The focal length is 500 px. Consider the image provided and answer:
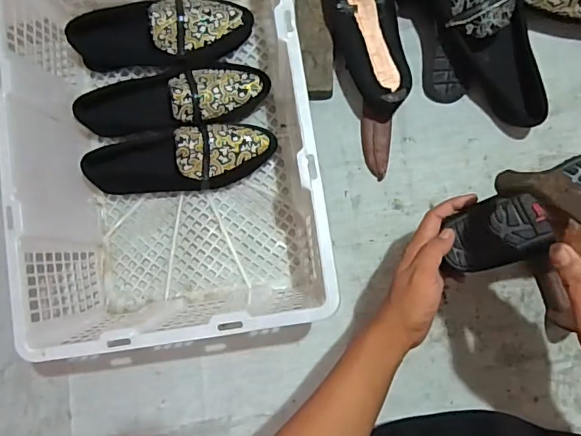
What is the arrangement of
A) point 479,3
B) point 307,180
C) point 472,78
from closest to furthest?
point 307,180
point 479,3
point 472,78

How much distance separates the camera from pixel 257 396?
665 millimetres

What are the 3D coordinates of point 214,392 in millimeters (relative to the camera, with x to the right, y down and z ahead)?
(-102, 230, 671)

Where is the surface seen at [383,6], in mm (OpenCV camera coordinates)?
(118, -272, 635)

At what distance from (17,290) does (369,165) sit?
17.75 inches

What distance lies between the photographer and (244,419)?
2.172 ft

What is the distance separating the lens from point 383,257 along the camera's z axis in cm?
67.4

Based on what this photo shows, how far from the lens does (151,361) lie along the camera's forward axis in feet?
2.23

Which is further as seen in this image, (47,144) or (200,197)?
(200,197)

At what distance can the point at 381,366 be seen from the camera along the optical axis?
19.06 inches

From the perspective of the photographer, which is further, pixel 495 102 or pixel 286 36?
pixel 495 102

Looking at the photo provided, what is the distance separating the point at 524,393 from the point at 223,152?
0.49m

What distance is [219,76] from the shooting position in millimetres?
655

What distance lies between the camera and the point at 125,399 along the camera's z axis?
679mm

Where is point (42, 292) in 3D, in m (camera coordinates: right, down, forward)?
(-0.289, 0.086, 0.582)

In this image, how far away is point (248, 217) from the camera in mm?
689

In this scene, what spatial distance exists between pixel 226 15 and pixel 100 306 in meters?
0.43

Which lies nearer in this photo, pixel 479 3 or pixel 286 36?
pixel 286 36

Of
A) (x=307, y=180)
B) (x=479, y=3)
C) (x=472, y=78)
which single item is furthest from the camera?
(x=472, y=78)

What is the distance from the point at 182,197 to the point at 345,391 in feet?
1.18

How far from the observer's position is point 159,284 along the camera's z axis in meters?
0.69

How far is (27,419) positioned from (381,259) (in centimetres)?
52.5

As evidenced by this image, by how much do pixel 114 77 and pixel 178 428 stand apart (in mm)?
495
